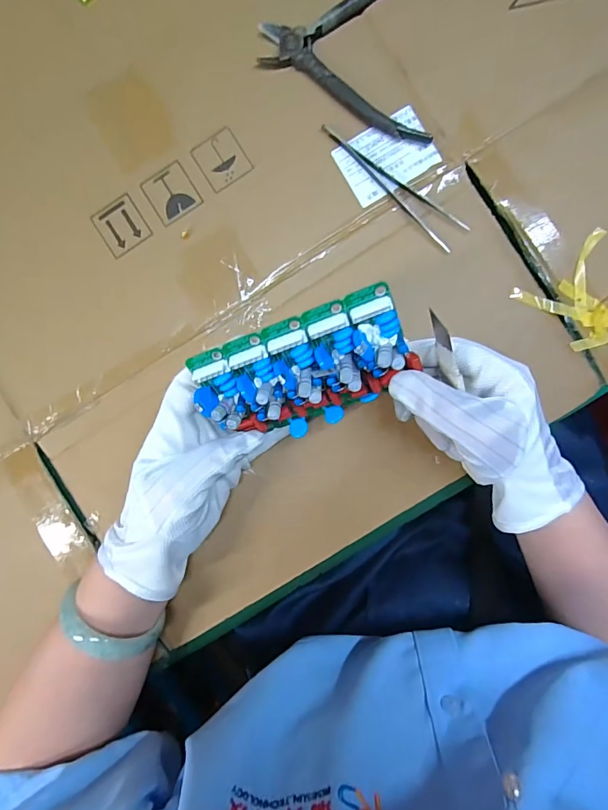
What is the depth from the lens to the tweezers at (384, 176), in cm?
32.4
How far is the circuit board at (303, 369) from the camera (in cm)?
26.3
